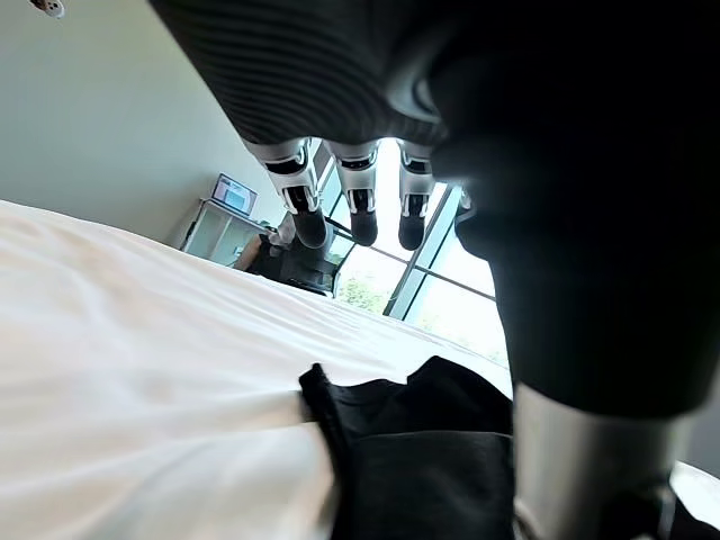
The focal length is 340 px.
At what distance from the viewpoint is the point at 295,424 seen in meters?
0.163

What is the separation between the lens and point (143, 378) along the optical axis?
0.142 m

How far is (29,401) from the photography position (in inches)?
4.11

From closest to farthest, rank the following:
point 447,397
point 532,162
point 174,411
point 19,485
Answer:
point 532,162
point 19,485
point 174,411
point 447,397

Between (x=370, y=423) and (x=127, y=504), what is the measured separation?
114mm

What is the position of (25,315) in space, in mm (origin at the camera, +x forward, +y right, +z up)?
(144, -148, -15)

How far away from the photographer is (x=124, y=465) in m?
0.098

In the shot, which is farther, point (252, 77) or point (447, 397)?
point (447, 397)

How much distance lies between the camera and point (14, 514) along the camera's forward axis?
0.234 feet

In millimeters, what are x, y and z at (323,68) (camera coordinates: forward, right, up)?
(62, -9, 39)

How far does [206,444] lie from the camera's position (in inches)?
4.72

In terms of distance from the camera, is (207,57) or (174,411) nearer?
(207,57)

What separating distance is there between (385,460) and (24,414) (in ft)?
0.415

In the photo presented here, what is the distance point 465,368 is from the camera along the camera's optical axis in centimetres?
25.3

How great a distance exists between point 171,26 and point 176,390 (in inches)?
5.30

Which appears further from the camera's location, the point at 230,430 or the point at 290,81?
the point at 230,430

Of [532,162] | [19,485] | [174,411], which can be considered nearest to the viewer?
[532,162]

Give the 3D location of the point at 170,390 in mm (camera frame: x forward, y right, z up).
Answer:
(143, -85, -47)

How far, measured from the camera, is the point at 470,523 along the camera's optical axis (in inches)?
4.87

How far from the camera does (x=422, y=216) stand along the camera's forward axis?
16.4 centimetres

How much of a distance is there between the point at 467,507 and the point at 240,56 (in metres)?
0.157
